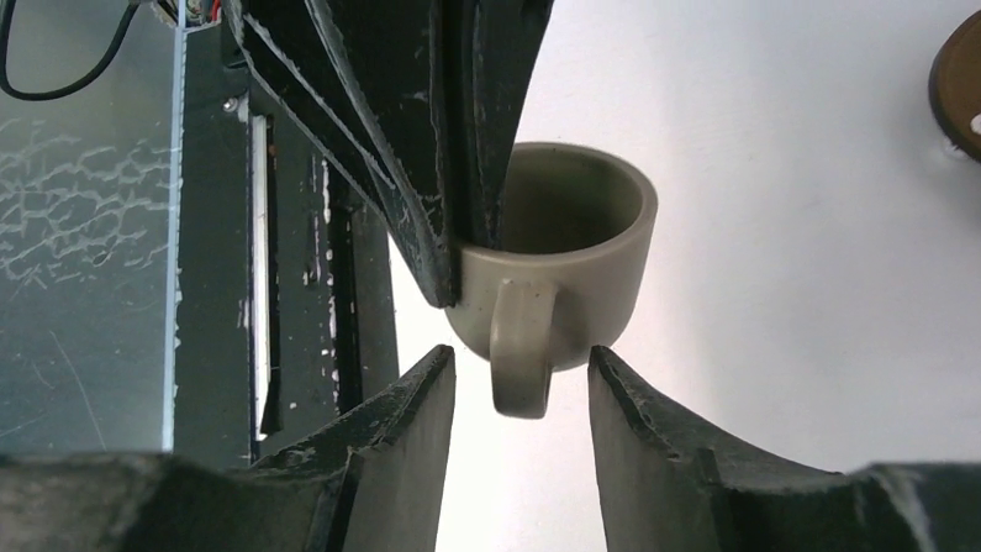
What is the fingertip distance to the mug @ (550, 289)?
3.0 centimeters
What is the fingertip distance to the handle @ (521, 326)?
2.7 centimeters
